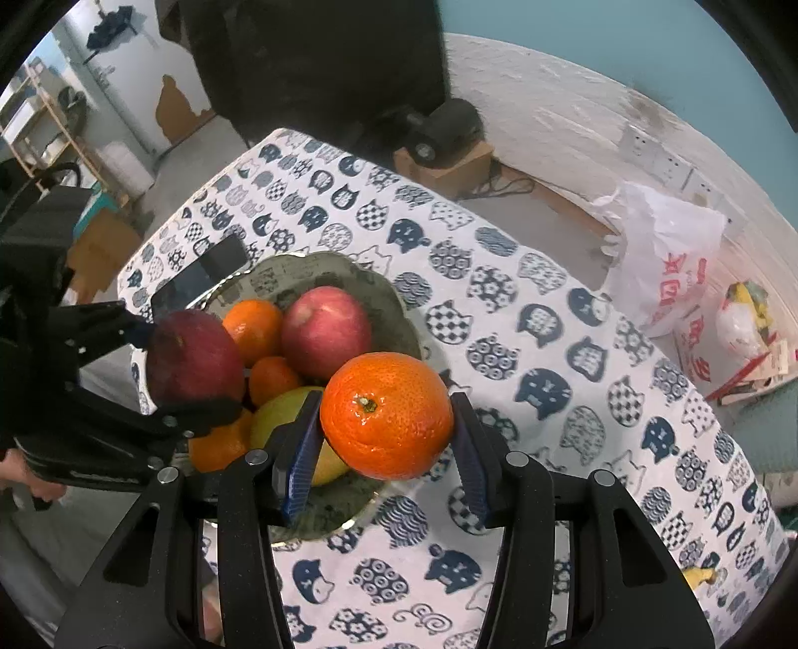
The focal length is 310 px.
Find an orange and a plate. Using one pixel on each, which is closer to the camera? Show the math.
Orange: pixel (386, 414), depth ≈ 8.8 cm
Plate: pixel (394, 301), depth ≈ 22.7 cm
Compare the depths: 8.8 < 22.7
Closer: orange
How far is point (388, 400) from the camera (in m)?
0.090
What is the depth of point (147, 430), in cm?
10.5
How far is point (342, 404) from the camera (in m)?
0.094
